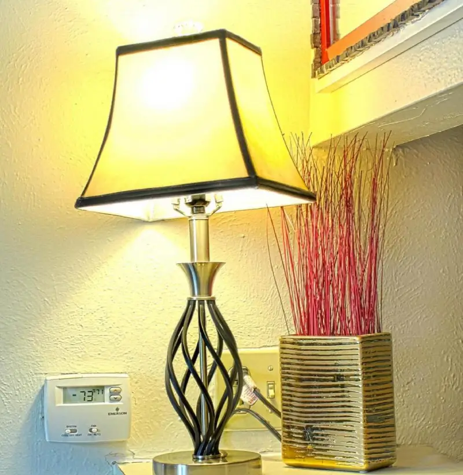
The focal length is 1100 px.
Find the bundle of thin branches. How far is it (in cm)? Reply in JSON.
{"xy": [336, 238], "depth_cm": 151.7}
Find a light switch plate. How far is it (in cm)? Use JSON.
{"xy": [261, 377], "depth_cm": 160.2}
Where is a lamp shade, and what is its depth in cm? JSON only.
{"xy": [190, 132], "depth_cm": 135.3}
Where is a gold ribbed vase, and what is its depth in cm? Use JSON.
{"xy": [337, 401], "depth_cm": 144.1}
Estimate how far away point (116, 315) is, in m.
1.574
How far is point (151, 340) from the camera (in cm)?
158.2
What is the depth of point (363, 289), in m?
1.501
